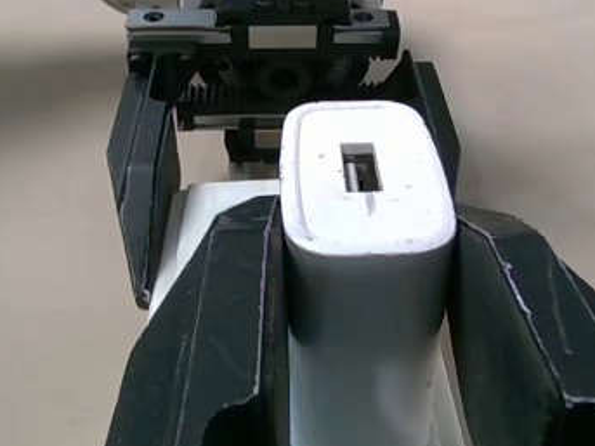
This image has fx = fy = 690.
distance from camera to pixel [431, 216] (centimetres): 8.4
Euclidean pixel [450, 45]–pixel [273, 72] (centimetres): 13.5
camera-to-pixel [276, 257] distance (centimetres): 8.0
Euclidean distance pixel [405, 221] to pixel [389, 294] (centimetres): 0.9
distance from pixel [431, 216] to pixel [276, 257] (centimetres): 2.0
distance camera to pixel [273, 72] (centimetres): 17.6
pixel [405, 221] depth estimate (centimetres): 8.4
